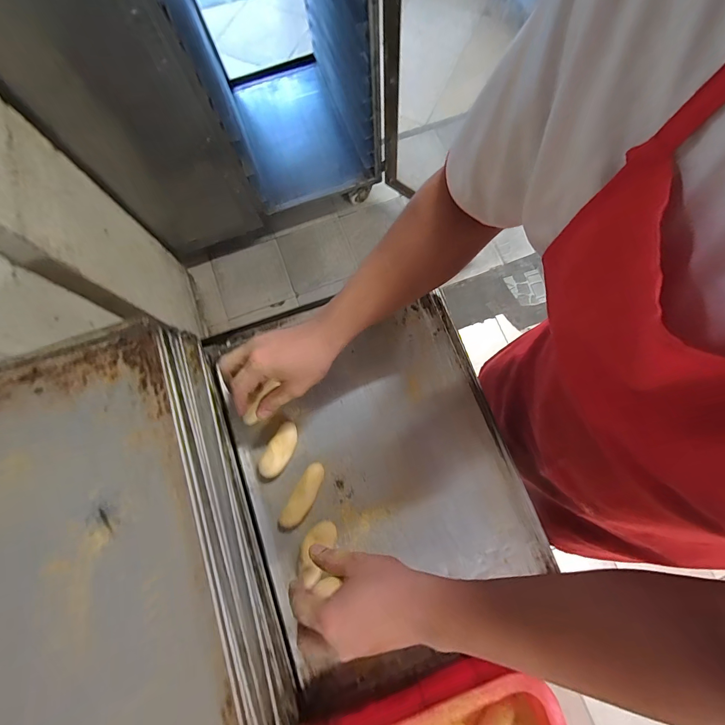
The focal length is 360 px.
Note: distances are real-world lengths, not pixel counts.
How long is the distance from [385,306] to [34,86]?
1083 millimetres

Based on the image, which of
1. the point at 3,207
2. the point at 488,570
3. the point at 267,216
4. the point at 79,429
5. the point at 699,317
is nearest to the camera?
the point at 699,317

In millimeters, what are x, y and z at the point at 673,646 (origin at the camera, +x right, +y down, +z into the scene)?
(215, 196, 235)

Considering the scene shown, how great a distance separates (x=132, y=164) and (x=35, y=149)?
0.250 metres

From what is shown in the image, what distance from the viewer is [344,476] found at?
491 millimetres

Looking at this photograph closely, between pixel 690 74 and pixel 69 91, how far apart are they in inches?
49.48

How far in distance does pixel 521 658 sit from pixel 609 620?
0.073 metres

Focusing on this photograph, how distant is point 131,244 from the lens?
1227mm

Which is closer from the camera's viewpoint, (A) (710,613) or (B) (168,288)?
(A) (710,613)

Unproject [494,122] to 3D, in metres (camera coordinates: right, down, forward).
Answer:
(0.106, -0.191, 0.282)

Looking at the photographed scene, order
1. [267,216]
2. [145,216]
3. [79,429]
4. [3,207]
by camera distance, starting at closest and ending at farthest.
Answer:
[79,429]
[3,207]
[145,216]
[267,216]

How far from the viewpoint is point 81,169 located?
3.604 ft

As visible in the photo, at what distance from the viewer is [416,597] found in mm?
311

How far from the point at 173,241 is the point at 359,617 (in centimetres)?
156.9

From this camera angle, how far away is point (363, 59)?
112.2 centimetres

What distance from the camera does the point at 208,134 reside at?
114.0cm

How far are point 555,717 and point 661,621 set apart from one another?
212 mm

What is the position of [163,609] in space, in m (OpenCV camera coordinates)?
(-0.178, 0.223, 0.338)

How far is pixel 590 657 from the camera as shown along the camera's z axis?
0.256 m

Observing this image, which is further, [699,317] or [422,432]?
[422,432]

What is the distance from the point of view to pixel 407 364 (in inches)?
20.51

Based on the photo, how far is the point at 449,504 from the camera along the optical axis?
0.473 m

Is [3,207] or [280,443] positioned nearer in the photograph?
[280,443]
